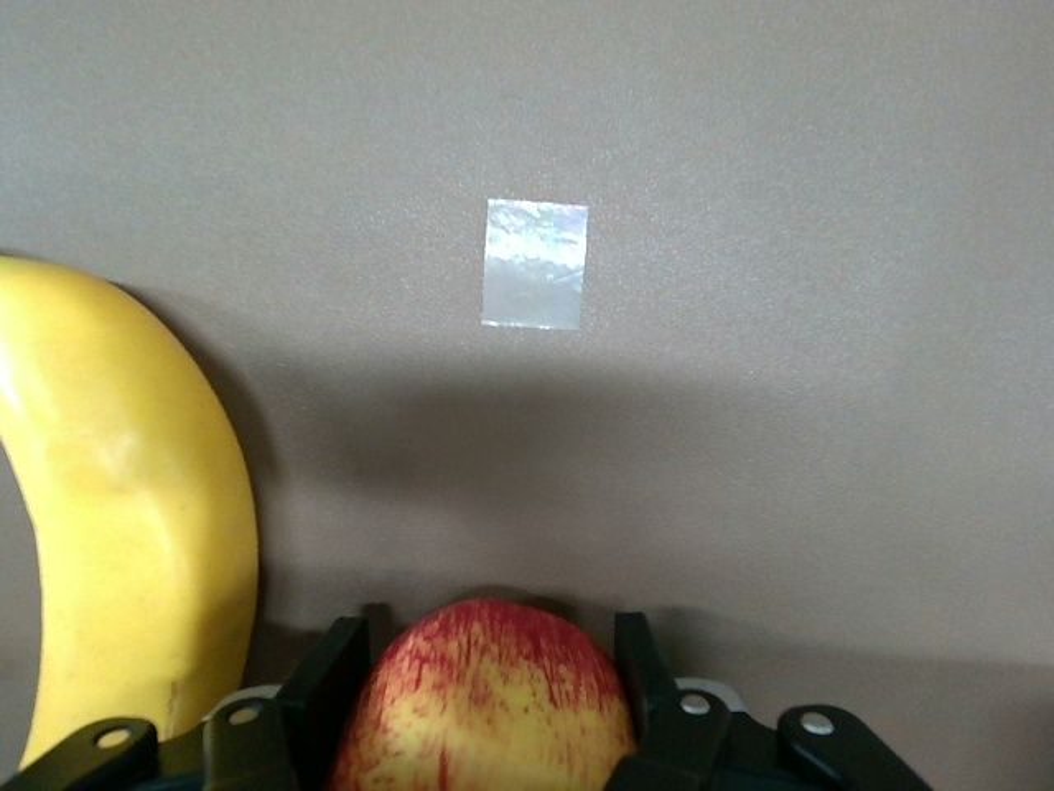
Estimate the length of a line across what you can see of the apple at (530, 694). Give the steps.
True size ≈ 5.3 cm
Edge pixels: (363, 694), (623, 694)
Size in pixels = 623 - 363 = 260 px
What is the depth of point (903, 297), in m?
0.153
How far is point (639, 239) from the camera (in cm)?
15.1
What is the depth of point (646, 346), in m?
0.154
